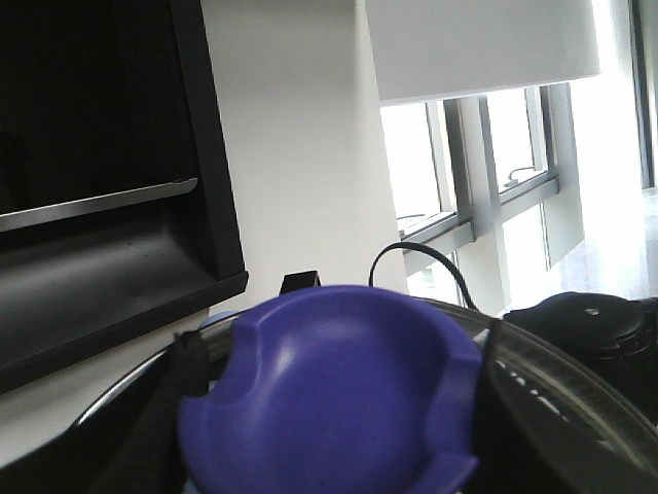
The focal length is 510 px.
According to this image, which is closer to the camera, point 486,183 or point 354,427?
point 354,427

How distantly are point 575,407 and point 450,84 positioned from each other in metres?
1.121

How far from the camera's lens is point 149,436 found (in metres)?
0.079

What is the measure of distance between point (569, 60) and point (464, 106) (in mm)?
493

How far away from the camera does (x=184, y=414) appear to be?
95mm

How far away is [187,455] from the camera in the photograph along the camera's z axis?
0.087 metres

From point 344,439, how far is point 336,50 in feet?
2.287

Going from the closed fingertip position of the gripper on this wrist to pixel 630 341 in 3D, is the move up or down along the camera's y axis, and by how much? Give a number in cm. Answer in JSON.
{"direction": "down", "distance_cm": 3.1}

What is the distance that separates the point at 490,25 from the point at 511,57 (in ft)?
0.459

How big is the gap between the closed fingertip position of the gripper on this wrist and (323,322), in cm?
1.1

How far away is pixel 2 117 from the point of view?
16.51 inches

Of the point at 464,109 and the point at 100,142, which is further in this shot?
the point at 464,109

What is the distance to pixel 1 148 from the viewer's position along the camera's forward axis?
420 mm

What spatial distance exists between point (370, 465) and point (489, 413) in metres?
0.023

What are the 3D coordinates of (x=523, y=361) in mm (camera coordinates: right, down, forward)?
(63, 44, 165)

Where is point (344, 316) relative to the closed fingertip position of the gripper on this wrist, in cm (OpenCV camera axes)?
(0.4, -1.2, 0.3)

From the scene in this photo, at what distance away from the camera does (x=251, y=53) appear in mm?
618

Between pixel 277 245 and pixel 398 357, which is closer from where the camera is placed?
pixel 398 357

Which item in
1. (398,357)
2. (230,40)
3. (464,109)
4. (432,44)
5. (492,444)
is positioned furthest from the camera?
(464,109)

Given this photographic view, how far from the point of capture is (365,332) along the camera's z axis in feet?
0.383

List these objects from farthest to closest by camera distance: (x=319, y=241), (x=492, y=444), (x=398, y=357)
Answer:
(x=319, y=241) → (x=398, y=357) → (x=492, y=444)

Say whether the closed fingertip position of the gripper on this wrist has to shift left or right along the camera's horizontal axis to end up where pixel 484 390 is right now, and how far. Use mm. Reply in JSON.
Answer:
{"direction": "right", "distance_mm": 28}

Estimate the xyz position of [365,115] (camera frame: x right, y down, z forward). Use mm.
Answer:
(55, -169, 776)

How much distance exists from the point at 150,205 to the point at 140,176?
3.0cm

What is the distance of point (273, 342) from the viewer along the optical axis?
0.372 feet

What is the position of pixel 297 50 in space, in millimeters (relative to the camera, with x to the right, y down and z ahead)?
(-42, -232, 673)

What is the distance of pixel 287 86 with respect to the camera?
66.0 centimetres
